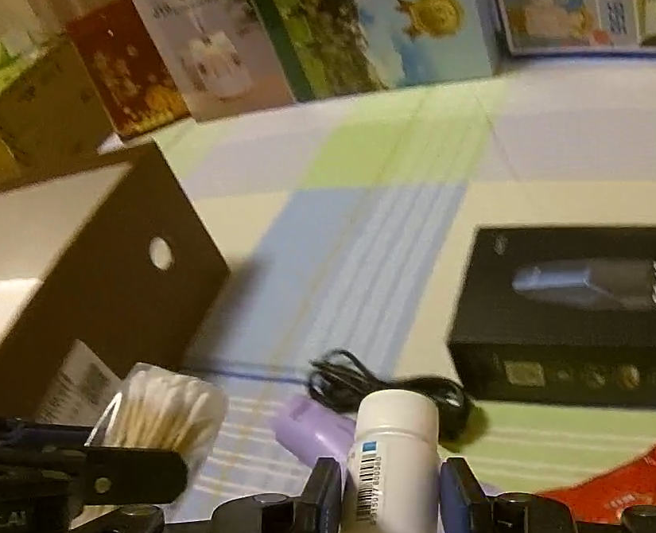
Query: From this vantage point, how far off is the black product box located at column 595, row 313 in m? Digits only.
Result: 0.239
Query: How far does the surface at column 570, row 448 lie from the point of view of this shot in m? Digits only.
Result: 0.244
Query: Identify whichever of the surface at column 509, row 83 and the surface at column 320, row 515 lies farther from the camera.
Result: surface at column 509, row 83
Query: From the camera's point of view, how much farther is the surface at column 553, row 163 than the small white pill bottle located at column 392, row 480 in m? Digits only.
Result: 0.265
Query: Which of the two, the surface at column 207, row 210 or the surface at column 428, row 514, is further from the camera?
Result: surface at column 207, row 210
